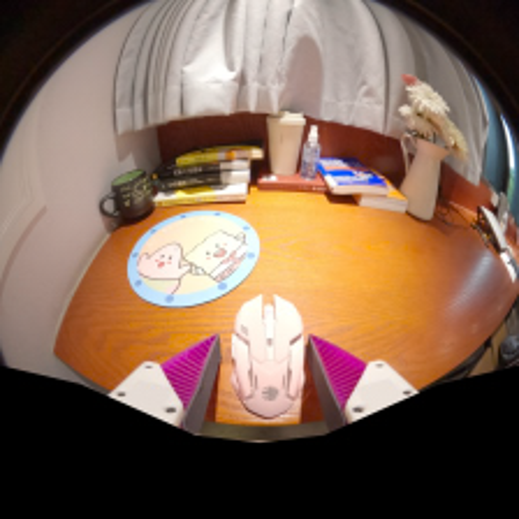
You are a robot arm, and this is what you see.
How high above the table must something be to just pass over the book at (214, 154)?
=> 9.5 cm.
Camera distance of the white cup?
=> 37.7 cm.
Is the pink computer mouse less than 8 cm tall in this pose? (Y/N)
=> Y.
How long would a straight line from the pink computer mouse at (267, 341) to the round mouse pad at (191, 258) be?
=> 18.2 cm.
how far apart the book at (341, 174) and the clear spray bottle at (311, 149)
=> 9.7 cm.
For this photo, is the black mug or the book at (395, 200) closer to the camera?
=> The black mug.
